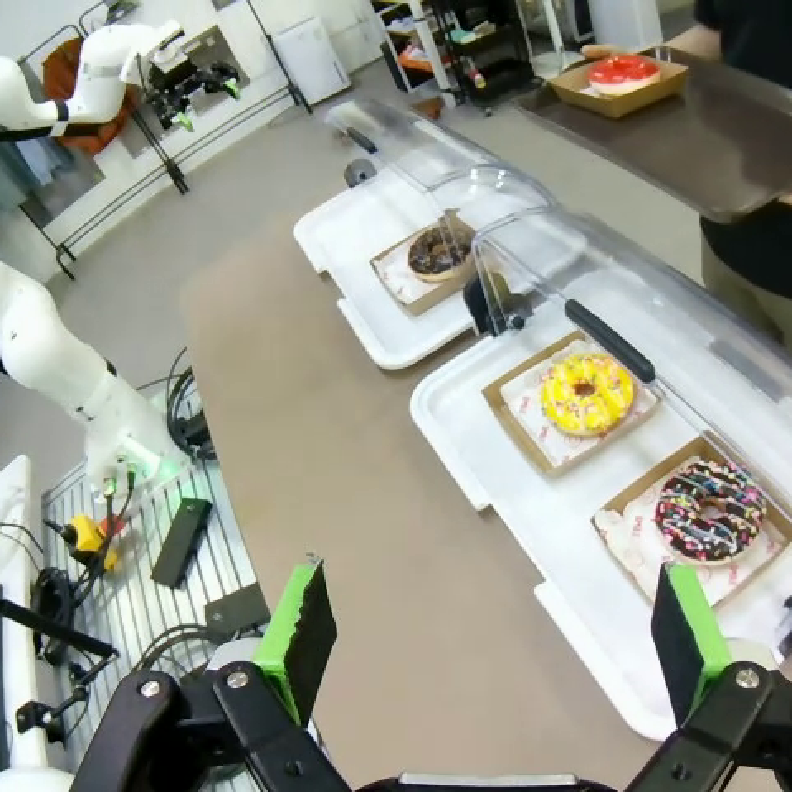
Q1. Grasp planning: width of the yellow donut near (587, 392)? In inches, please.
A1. approx. 3.7 inches

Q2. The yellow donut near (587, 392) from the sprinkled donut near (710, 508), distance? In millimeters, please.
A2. approx. 176 millimeters

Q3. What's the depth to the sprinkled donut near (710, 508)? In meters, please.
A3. approx. 0.467 meters

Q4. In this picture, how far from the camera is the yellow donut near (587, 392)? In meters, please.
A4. approx. 0.588 meters

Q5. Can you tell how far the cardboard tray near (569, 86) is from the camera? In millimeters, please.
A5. approx. 633 millimeters

